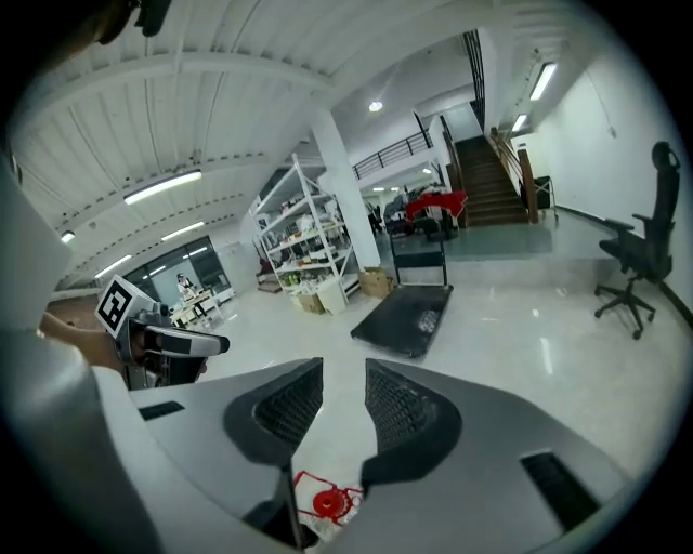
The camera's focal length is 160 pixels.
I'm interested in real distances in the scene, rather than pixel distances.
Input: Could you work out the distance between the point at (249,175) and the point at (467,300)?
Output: ~4.57 meters.
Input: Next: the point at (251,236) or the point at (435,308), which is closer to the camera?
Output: The point at (435,308).
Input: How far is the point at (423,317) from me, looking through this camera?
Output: ~1.14 meters.
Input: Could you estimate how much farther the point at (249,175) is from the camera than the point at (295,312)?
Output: ~0.56 meters.
